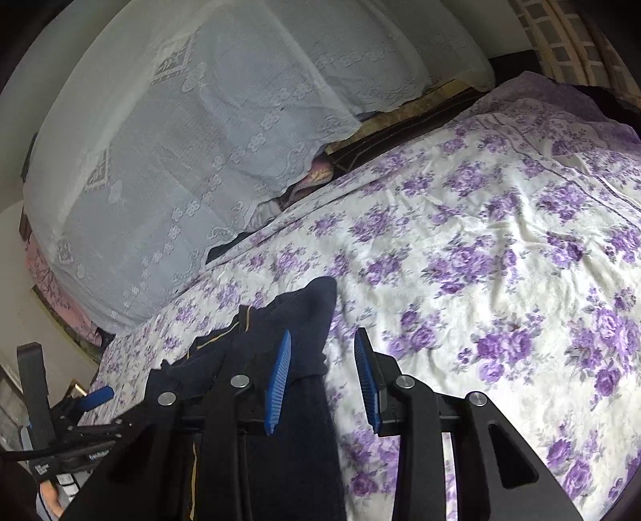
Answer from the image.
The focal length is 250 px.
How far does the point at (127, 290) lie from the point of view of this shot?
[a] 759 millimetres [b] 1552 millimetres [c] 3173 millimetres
[a]

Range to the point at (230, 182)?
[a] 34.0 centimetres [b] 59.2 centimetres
[b]

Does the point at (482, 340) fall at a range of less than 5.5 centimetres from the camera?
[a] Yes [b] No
[b]

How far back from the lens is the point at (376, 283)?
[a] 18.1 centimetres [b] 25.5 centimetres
[b]

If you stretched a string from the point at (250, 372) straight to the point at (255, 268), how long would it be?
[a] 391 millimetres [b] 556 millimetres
[a]

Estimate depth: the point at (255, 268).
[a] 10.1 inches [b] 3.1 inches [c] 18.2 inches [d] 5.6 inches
[c]

